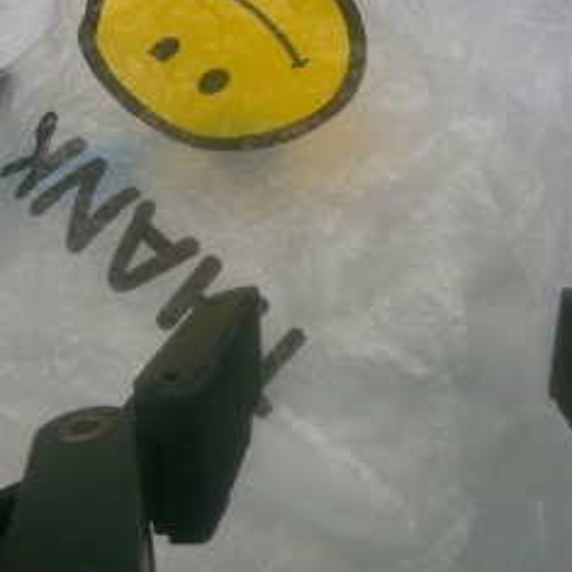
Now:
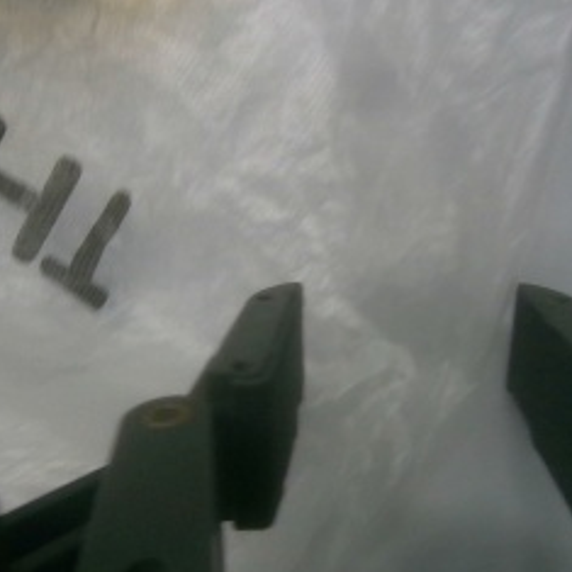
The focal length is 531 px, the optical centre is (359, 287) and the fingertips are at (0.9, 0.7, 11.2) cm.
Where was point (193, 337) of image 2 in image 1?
[331, 441]
